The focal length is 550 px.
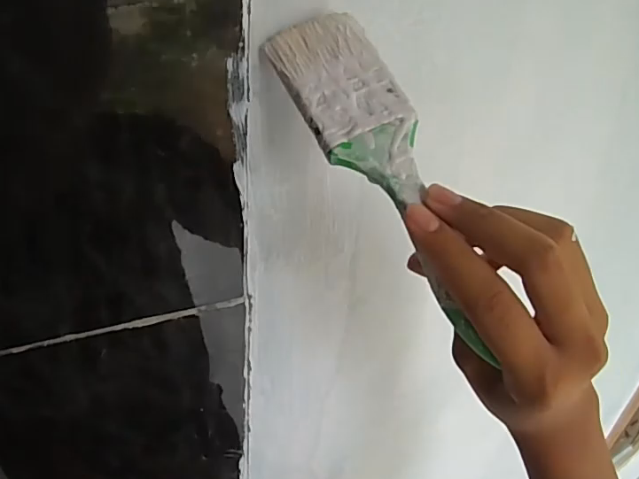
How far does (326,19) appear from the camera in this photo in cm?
26.0

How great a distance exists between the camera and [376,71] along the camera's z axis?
0.252m

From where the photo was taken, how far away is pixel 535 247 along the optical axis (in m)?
0.207

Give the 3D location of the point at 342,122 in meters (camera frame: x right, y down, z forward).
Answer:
(0.011, -0.053, 0.245)

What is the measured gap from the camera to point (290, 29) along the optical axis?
25.9cm

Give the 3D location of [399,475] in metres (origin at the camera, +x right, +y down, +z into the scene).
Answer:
(0.099, 0.274, 0.595)

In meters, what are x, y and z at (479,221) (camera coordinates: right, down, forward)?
(0.067, -0.008, 0.222)

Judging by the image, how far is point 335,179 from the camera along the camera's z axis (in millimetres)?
332

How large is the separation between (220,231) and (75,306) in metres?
0.095

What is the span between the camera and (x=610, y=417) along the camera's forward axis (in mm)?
937

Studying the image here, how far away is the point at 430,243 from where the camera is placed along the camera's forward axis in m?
0.224

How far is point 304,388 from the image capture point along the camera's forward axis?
0.425 m

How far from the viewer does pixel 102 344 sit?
31.3cm
